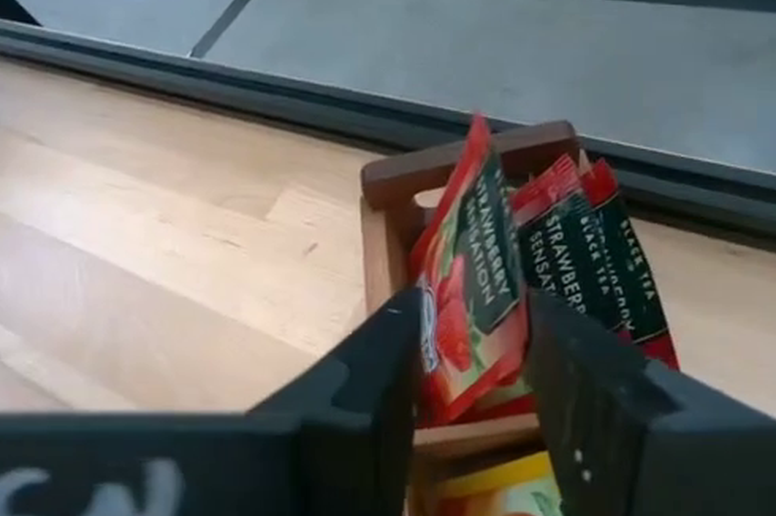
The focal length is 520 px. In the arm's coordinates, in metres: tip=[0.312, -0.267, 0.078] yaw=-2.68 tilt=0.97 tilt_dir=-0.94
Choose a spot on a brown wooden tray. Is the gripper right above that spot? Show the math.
Brown wooden tray: pixel (398, 178)
Where the gripper would land: (475, 325)
Offset right in the image ≈ -0.024 m
Offset up in the image ≈ 0.061 m
Image right, in the arm's axes = (cos(yaw), sin(yaw)) = (cos(-2.68), sin(-2.68)) = (-0.895, -0.445)
Image up, in the arm's axes = (-sin(yaw), cos(yaw)) = (0.445, -0.895)
Move = offset right × image right + offset up × image up = -0.024 × (-0.895, -0.445) + 0.061 × (0.445, -0.895) = (0.049, -0.044) m
Target = tip + move = (0.312, -0.267) + (0.049, -0.044) = (0.361, -0.311) m
Length of the move = √(0.049² + (-0.044)²) = 0.066 m
Lined up (within 0.02 m)? 0.066 ≥ 0.02, so no
